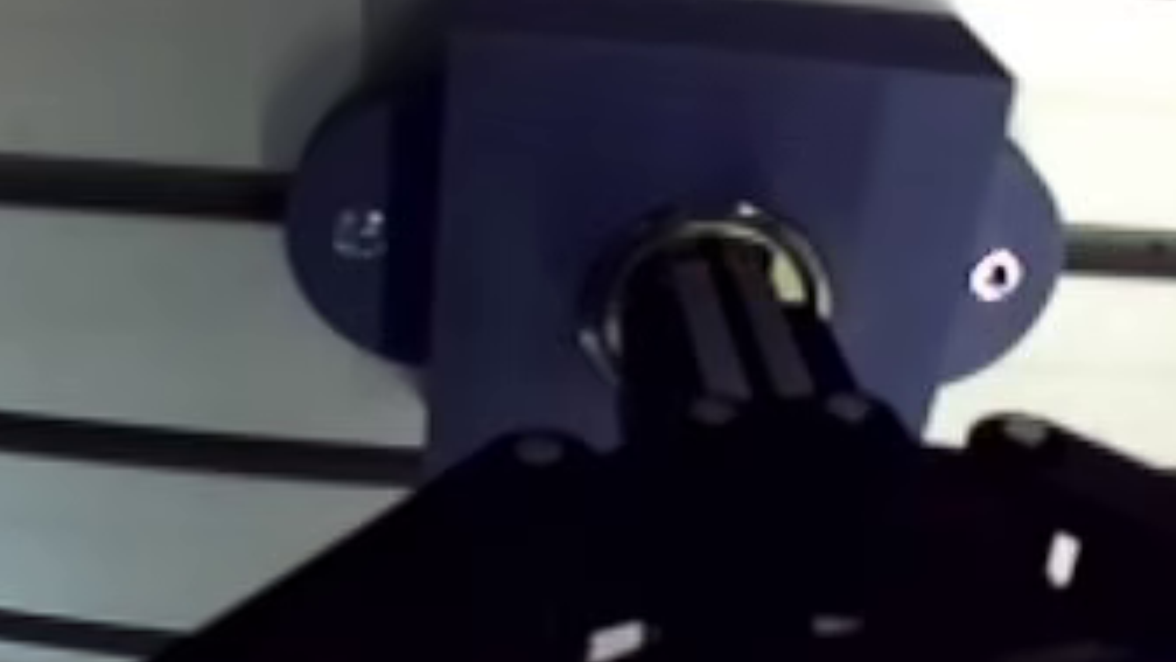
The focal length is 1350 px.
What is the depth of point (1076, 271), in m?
0.21
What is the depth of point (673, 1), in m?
0.18
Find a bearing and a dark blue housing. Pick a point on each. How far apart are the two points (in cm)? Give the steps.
Bearing: at (642, 260), depth: about 17.6 cm
Dark blue housing: at (526, 166), depth: about 17.3 cm
Offset in the image plane: about 2.0 cm
Depth offset = 17.6 - 17.3 = 0.3 cm
Straight-line distance = sqrt(offset in the image plane^2 + depth offset^2) = sqrt(2.0^2 + 0.3^2) = 2.0 cm
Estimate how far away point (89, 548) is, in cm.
23.6
